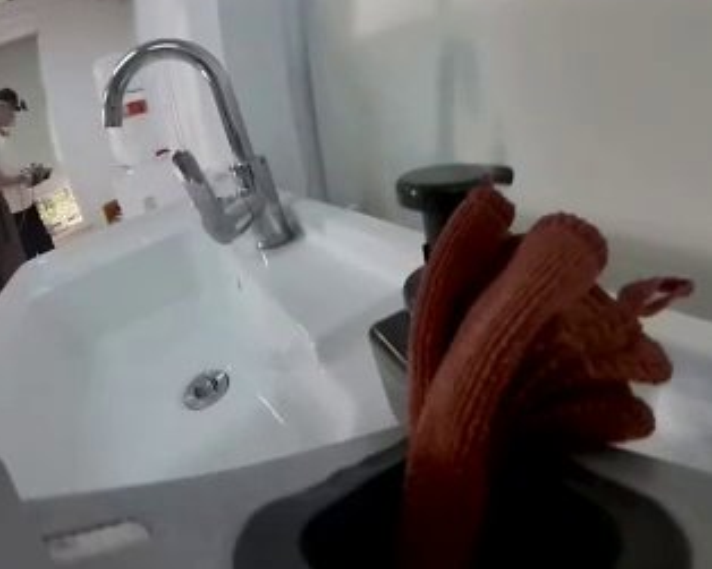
What depth does the camera see point (348,211) at (millimetres)? Format: JSON
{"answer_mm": 379}
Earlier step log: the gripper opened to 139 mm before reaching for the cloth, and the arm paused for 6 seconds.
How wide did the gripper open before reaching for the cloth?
The gripper opened to 139 mm.
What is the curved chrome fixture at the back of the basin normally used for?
Supplying running water
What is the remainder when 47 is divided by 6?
The remainder is 5.
From where the camera stands, is point (524,221) or point (148,309) closer? Format: JSON
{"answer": "point (524,221)"}
Do you think point (518,187) or the bunched red cloth at (509,334) is closer to the camera? Format: JSON
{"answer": "bunched red cloth at (509,334)"}
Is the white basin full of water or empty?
The white basin looks empty.
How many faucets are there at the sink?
There is one faucet.
